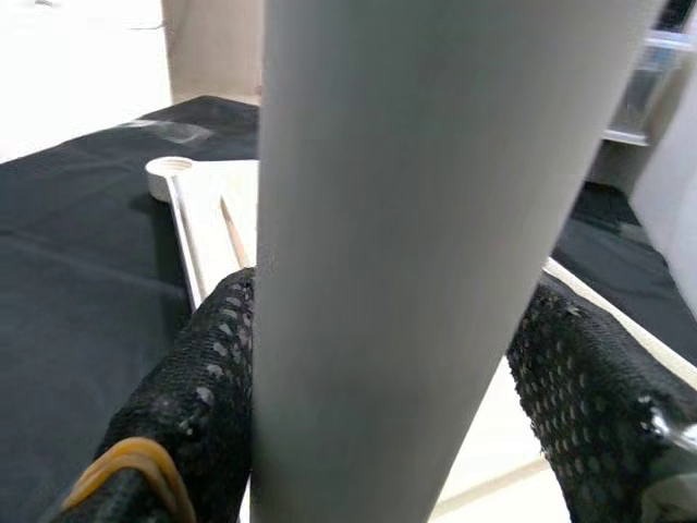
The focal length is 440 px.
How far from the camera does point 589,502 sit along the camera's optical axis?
6.1cm

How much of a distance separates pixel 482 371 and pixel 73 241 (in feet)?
1.461

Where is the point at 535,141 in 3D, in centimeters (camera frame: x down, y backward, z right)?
(-1.2, -4.5, 1.9)

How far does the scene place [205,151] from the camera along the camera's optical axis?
634 mm

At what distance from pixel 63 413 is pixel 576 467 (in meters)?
0.289

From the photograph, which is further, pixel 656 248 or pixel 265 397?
pixel 656 248

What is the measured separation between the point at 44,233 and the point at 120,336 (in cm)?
17.3

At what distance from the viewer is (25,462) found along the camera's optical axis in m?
0.233

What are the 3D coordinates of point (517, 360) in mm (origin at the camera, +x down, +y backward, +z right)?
(19, -80, 30)

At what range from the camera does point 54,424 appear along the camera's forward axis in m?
0.252

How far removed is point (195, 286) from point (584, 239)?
48.9 cm

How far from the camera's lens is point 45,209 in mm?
447

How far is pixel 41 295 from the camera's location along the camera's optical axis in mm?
340

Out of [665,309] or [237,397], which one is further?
[665,309]

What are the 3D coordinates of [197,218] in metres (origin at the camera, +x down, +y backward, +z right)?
(-0.036, -0.405, -0.142)

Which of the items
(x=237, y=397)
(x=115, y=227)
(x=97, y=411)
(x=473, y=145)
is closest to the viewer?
(x=473, y=145)

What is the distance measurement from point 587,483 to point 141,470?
5.9 centimetres

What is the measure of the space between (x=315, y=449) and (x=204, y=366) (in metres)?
0.020

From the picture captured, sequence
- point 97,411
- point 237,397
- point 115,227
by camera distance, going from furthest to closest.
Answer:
point 115,227 → point 97,411 → point 237,397

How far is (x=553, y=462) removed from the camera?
6.9 cm

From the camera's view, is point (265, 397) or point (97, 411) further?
point (97, 411)

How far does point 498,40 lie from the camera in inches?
1.57

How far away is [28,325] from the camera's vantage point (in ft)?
1.027
